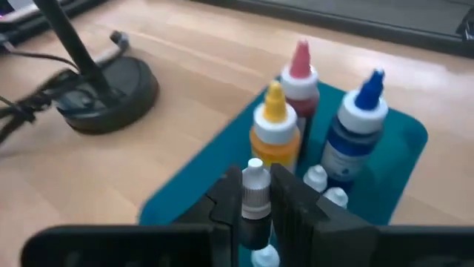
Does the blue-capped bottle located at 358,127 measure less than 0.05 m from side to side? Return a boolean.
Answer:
True
